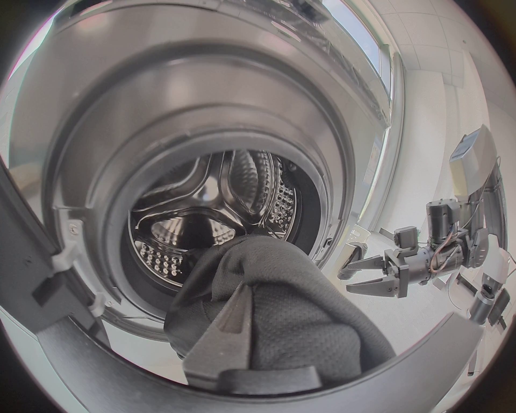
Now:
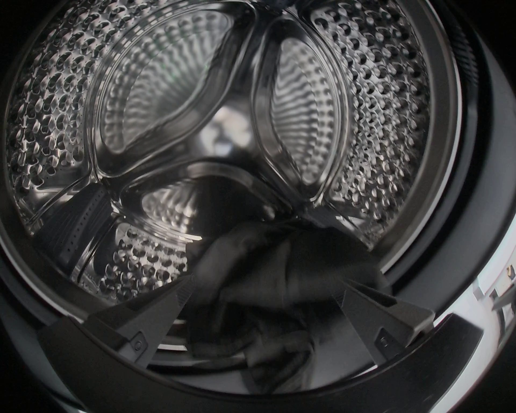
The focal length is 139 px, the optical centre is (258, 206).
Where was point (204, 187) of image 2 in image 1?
[189, 219]
